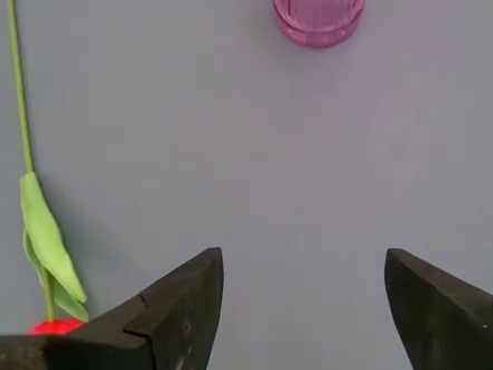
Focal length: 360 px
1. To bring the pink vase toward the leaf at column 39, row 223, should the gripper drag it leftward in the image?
yes
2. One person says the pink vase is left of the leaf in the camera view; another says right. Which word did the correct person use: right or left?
right
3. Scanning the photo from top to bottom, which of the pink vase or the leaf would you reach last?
the leaf
